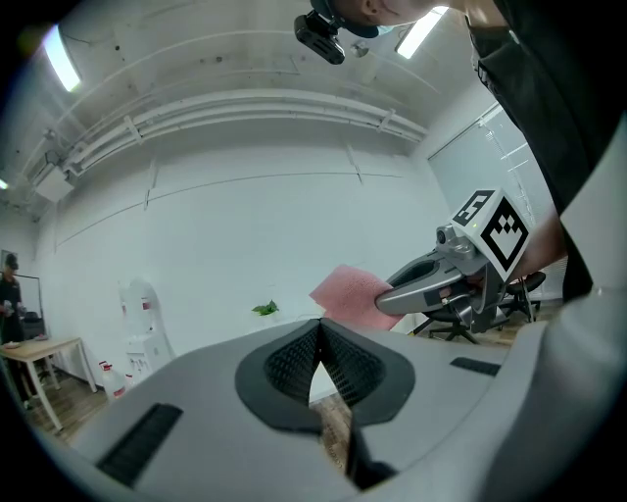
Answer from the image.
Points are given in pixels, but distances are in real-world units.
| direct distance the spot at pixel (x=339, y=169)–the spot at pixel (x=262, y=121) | 126 cm |
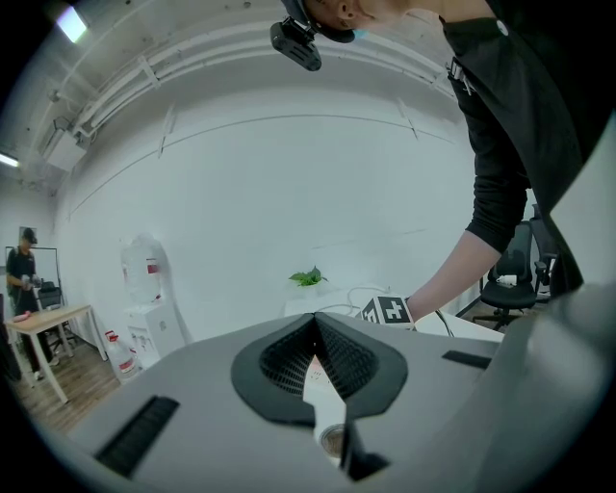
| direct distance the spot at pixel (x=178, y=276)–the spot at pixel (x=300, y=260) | 91 cm |
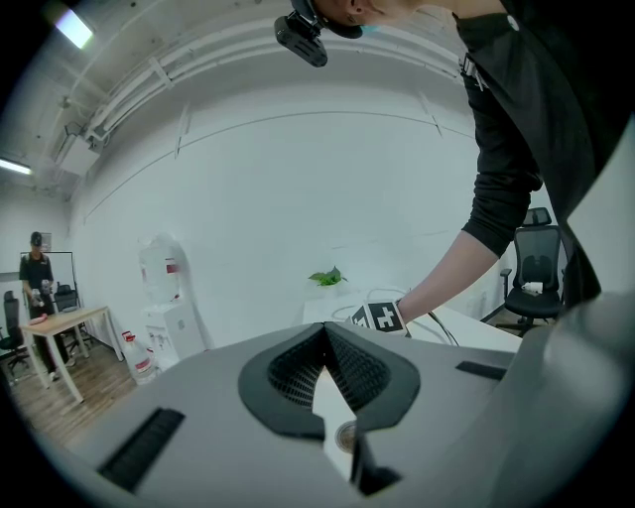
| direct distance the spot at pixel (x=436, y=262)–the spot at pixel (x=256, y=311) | 139 cm |
